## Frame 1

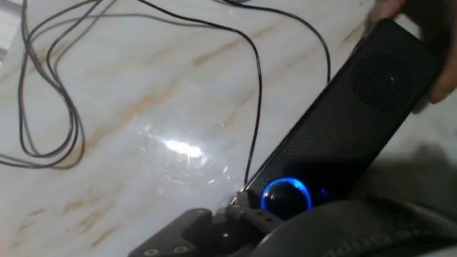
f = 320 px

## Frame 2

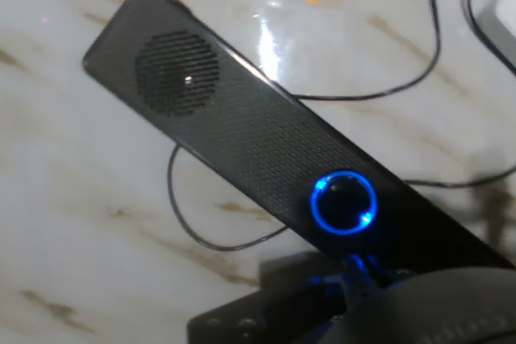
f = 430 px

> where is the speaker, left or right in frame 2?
left
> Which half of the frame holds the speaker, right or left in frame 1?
right
